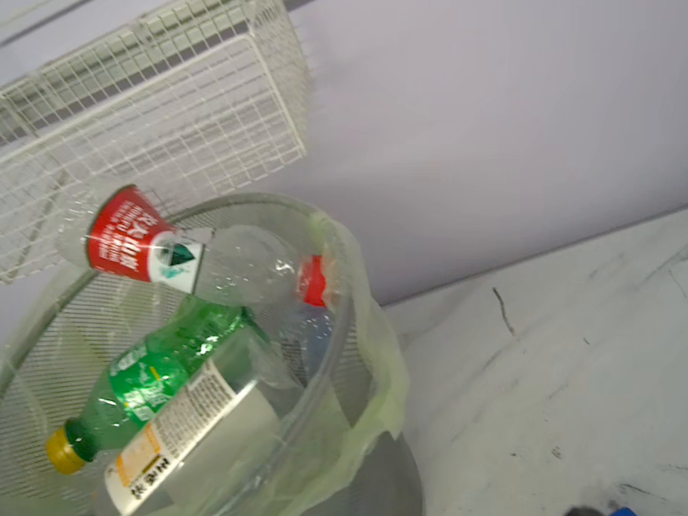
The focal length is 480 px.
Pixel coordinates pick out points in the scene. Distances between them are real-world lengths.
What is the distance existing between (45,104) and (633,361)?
0.601 meters

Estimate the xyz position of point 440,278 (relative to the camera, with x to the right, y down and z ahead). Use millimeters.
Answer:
(126, 26, 636)

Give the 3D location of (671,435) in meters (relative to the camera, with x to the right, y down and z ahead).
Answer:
(0.282, 0.144, 0.422)

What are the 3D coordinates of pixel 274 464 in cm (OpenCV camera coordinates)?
(-3.1, 8.6, 21.3)

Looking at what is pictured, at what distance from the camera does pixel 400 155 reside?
0.522 meters

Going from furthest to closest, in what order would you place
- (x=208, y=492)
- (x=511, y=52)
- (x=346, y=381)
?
(x=511, y=52), (x=346, y=381), (x=208, y=492)

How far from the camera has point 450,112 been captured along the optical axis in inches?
19.54

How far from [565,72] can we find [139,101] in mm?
420

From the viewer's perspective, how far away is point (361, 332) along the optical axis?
0.266m

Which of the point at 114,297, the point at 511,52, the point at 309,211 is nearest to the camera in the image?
the point at 309,211

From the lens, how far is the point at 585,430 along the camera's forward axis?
0.448m

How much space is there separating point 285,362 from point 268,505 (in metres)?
0.098

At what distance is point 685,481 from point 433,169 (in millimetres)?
346

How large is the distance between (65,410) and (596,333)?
50.0 centimetres

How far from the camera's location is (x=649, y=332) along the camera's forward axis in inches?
19.24

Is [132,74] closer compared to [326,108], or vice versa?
[132,74]

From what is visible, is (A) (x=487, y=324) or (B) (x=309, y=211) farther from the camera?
(A) (x=487, y=324)

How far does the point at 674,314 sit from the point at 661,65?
0.762ft

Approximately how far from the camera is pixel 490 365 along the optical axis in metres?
0.525

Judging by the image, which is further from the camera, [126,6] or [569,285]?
[569,285]

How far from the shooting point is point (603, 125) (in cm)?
52.1

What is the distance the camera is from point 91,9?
0.400 m

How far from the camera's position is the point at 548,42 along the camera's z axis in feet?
1.513
